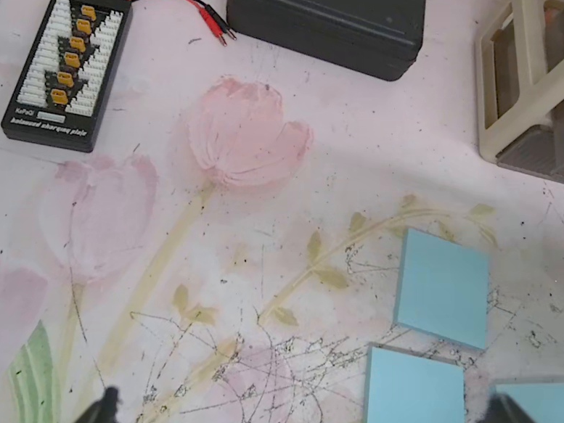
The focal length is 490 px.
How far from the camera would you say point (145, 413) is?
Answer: Around 14 in.
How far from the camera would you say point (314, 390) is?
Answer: Around 15 in.
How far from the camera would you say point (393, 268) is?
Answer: Around 17 in.
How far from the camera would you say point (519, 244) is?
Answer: Around 18 in.
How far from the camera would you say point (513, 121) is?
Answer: Around 17 in.
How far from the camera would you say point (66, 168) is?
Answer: Around 16 in.
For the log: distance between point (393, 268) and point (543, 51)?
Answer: Around 9 in, point to point.
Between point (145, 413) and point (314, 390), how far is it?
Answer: I get 5 in.
